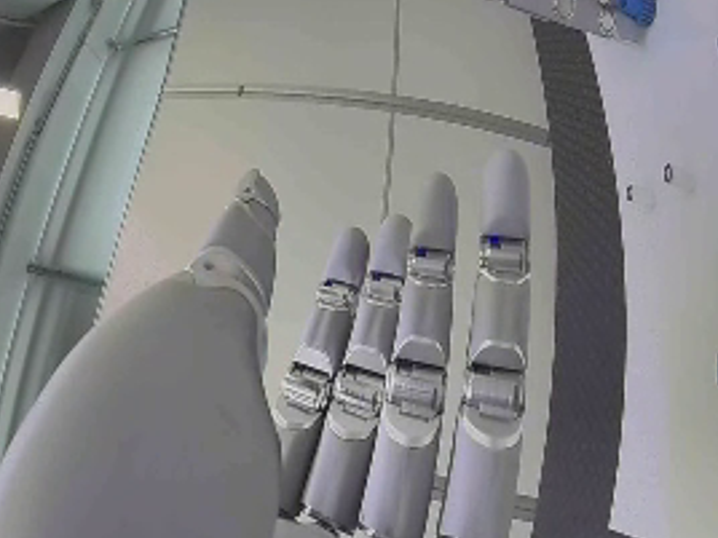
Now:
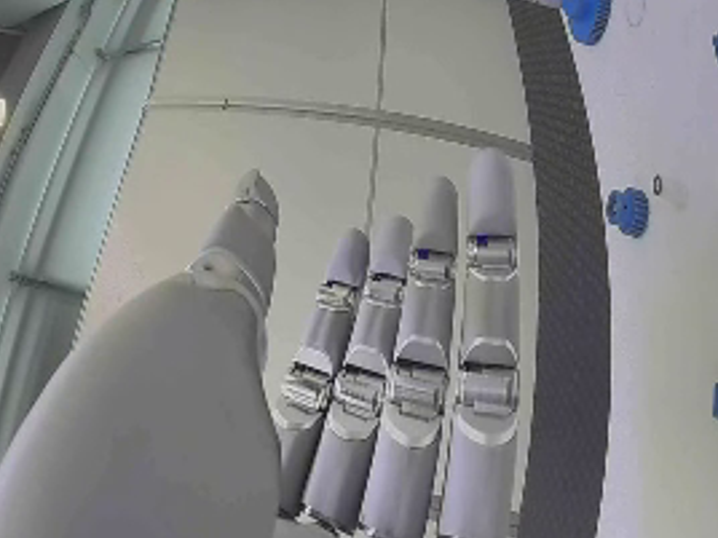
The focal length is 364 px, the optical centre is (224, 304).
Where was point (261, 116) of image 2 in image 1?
[276, 103]
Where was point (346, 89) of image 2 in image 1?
[362, 75]
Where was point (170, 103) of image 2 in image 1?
[185, 90]
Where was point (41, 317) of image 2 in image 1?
[58, 306]
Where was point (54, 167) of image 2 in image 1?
[69, 157]
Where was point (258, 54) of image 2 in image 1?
[273, 41]
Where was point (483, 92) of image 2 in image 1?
[498, 77]
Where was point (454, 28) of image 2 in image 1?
[468, 13]
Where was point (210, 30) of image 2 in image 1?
[224, 18]
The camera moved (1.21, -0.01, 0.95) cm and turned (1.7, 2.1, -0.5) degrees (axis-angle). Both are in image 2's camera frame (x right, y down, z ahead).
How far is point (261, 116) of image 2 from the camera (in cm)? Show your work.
Same point in image 1: (276, 103)
Lens distortion: too large to triangulate
Depth by eye ≈ 97.3 cm
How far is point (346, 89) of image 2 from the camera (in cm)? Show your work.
Same point in image 1: (362, 75)
Lens distortion: too large to triangulate
Depth by eye ≈ 88.5 cm
